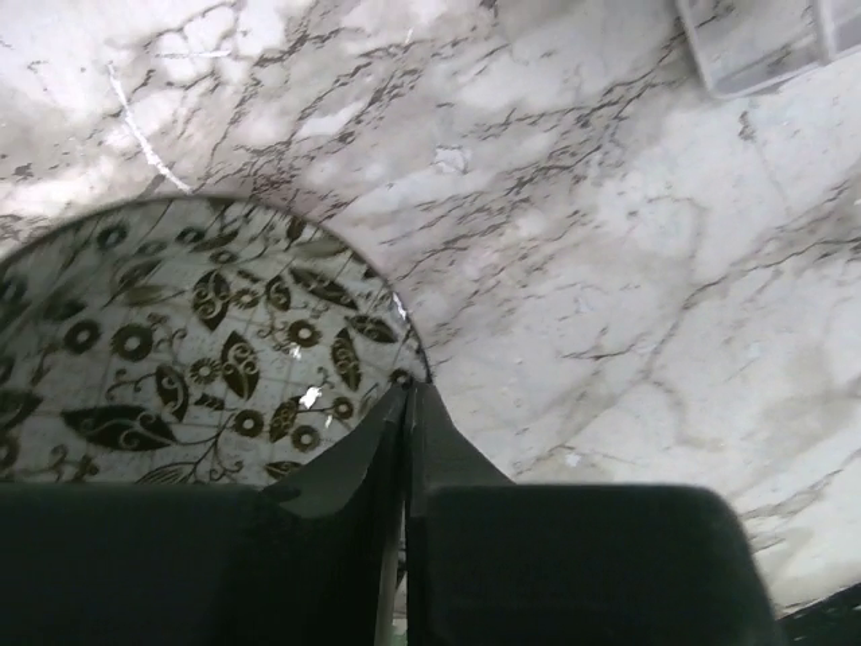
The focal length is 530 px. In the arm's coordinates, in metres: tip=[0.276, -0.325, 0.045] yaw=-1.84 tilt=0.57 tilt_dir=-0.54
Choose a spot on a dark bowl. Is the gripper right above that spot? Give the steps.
Dark bowl: at (175, 335)
Where the gripper would land: (399, 360)
Offset right in the picture ~ -0.068 m
Offset up in the picture ~ 0.013 m
Picture right, in the arm's axes = (cos(yaw), sin(yaw)) = (cos(-1.84), sin(-1.84)) = (-0.266, -0.964)
Picture up, in the arm's axes = (-sin(yaw), cos(yaw)) = (0.964, -0.266)
Move = offset right * picture right + offset up * picture up = -0.068 * (-0.266, -0.964) + 0.013 * (0.964, -0.266) = (0.031, 0.062) m
Target = tip + move = (0.276, -0.325) + (0.031, 0.062) = (0.307, -0.263) m
Length of the move = sqrt(0.031**2 + 0.062**2) = 0.069 m
Lined up (within 0.02 m)? 0.069 >= 0.02, so no
